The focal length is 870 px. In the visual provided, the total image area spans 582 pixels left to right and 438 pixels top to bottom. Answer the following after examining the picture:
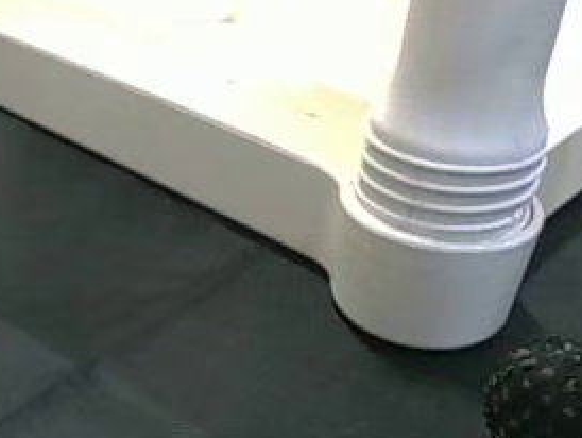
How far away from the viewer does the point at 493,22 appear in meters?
0.21

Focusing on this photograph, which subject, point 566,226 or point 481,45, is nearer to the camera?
point 481,45

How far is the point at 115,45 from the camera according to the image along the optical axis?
0.35m

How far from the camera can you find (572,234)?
283 mm

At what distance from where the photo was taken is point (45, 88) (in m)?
0.33

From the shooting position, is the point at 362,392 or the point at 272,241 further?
the point at 272,241

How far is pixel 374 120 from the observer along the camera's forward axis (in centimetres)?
23.1

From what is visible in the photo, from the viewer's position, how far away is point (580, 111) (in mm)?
294

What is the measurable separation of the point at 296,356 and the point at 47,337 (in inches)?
2.58

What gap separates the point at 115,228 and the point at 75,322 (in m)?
0.05

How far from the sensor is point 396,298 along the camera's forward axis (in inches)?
8.96

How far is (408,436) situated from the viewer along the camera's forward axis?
0.20m

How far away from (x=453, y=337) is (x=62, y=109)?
0.18 m

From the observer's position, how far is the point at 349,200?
0.779 feet

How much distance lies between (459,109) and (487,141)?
0.01 meters

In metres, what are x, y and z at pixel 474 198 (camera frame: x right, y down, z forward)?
(0.045, -0.005, 0.221)

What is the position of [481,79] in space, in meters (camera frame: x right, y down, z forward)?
(0.044, -0.032, 0.213)

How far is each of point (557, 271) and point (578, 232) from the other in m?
0.03

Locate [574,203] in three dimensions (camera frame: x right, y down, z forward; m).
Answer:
(0.094, -0.005, 0.303)
